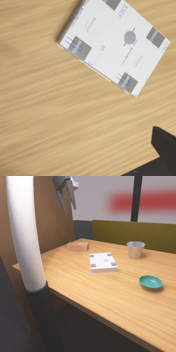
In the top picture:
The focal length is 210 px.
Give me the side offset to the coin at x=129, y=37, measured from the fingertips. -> Right by 12.0 cm.
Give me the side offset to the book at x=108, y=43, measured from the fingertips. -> Right by 8.1 cm.
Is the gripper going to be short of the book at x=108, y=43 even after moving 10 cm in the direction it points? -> Yes.
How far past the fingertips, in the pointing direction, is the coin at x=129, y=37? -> 27.0 cm.
